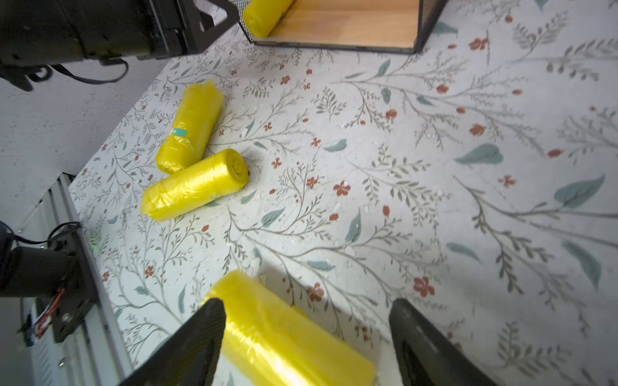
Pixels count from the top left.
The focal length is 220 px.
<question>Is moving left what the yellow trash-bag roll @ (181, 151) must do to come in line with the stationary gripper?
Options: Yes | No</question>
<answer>No</answer>
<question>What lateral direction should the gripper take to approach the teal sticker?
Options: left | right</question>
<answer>left</answer>
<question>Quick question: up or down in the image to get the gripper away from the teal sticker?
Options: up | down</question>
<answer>down</answer>
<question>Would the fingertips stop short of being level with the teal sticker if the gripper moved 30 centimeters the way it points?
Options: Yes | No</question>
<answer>No</answer>
